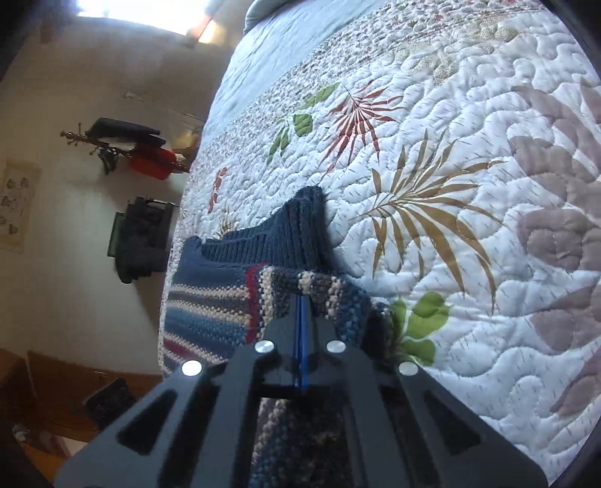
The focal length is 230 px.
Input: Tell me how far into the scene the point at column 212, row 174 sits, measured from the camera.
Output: 54.4 cm.
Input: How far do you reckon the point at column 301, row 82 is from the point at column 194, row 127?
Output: 249.1 cm.
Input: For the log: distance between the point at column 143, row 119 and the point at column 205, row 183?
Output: 218.7 cm.
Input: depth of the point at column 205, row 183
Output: 56.7 cm.
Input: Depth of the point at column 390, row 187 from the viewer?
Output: 15.4 cm.
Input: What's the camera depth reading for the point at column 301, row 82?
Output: 33.1 cm.
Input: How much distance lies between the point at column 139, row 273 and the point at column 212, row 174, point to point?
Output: 139.7 cm.
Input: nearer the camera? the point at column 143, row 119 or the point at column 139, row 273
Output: The point at column 139, row 273.
